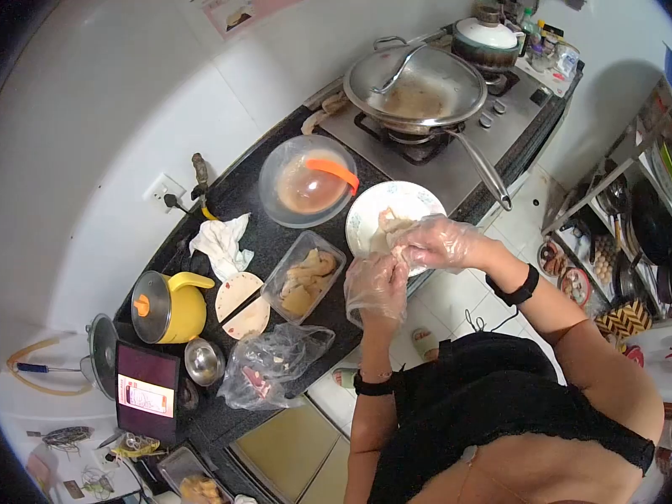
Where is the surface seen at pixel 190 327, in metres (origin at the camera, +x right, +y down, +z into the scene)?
(-0.355, 0.181, 0.534)

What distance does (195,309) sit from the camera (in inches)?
21.79

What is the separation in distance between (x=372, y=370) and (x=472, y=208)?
41.5cm

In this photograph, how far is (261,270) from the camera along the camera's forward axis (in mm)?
586

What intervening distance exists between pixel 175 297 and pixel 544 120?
111.0 centimetres

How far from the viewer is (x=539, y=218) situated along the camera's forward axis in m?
1.182

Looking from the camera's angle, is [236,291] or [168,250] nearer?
[236,291]

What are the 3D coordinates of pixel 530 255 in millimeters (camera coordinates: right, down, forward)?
(1085, 25, 1142)

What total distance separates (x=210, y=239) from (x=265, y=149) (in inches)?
10.86

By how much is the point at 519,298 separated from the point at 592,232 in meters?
1.079

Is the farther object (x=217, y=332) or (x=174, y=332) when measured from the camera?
(x=217, y=332)

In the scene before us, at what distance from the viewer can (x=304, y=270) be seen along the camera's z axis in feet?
1.743

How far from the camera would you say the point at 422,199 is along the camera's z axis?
1.690ft

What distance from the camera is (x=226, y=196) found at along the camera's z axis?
65.8 cm

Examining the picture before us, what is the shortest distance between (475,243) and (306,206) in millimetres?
402

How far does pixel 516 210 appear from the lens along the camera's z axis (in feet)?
4.096

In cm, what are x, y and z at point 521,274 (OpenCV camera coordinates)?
(25.6, 3.2, 28.9)

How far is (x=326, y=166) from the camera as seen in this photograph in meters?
0.534

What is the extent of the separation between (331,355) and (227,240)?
37.6cm

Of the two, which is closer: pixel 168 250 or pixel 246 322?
pixel 246 322

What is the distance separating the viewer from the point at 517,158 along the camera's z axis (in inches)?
20.57
